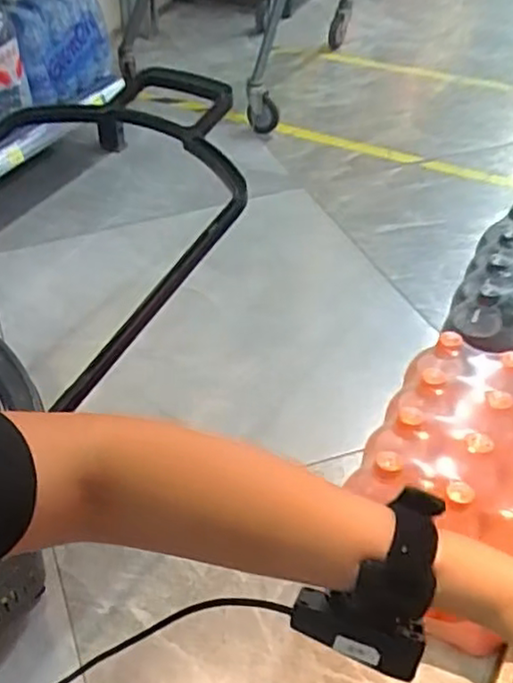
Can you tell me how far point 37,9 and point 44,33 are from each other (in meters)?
0.054

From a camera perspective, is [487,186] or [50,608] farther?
[487,186]

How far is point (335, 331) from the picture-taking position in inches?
54.32

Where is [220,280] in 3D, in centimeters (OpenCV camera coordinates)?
(-8.7, -12.8, 149.7)

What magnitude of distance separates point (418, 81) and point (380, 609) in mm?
2530

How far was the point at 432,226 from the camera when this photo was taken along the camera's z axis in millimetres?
1712

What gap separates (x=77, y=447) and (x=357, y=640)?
186 mm

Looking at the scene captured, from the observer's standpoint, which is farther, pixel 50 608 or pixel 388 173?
pixel 388 173

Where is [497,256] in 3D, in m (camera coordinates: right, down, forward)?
(0.362, -0.120, 1.125)

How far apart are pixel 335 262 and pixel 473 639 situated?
934mm

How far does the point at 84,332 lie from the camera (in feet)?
4.637

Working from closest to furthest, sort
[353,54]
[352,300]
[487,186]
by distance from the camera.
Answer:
[352,300] < [487,186] < [353,54]

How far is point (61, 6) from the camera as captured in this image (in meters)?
1.776

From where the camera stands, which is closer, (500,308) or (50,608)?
(50,608)

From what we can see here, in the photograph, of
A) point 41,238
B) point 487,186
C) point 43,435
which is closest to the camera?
point 43,435

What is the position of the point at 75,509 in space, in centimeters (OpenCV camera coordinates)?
(-8.5, 7.9, 29.1)

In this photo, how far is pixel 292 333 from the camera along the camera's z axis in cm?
139.5

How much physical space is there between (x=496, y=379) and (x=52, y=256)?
108.8cm

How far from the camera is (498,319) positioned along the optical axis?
1.069 meters

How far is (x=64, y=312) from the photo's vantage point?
1.425m

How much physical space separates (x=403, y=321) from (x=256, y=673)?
0.794m

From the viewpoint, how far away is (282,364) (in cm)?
130.8

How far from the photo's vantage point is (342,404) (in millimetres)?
1275
